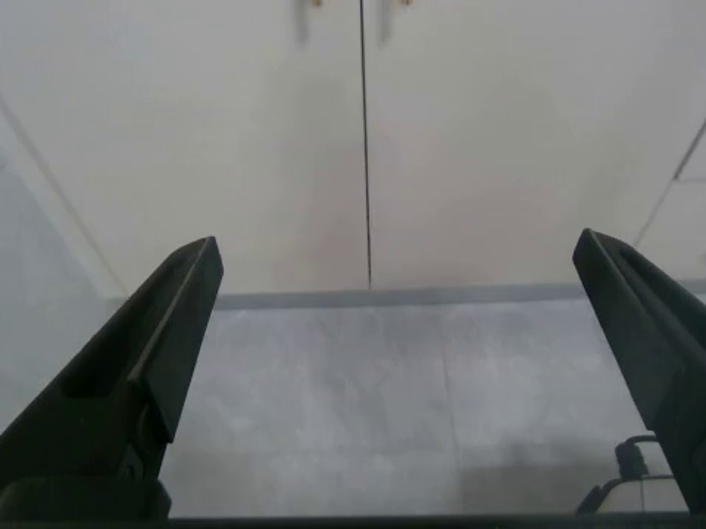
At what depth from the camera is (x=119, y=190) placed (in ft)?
2.022

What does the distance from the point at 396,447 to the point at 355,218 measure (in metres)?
0.375

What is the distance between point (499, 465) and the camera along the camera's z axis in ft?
2.398

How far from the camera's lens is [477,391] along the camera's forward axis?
812mm

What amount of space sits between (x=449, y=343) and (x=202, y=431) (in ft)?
1.491

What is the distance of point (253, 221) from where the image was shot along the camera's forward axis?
66.7 cm

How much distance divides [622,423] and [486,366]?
23.5cm

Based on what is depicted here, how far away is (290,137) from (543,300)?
2.033 ft

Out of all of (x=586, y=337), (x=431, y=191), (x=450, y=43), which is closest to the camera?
(x=450, y=43)

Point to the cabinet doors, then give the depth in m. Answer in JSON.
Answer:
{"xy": [366, 132], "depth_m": 0.562}

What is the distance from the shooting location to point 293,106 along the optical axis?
53.3 cm

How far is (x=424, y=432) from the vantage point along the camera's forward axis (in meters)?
0.769

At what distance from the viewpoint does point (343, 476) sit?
2.392 feet

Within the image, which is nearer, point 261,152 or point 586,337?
point 261,152

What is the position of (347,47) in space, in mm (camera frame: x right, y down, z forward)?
(-5, -221, 485)

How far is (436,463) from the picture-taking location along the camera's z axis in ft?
2.417

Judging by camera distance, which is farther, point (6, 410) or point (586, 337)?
point (586, 337)

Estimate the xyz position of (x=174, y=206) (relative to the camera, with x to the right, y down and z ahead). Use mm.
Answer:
(-238, -78, 641)
